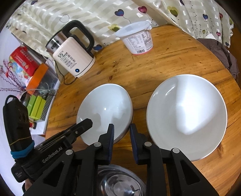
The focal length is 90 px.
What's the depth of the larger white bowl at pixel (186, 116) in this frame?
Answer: 0.114 meters.
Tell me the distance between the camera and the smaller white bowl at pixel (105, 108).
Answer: 0.182 meters.
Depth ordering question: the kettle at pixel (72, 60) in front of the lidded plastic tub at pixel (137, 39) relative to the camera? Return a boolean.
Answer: False
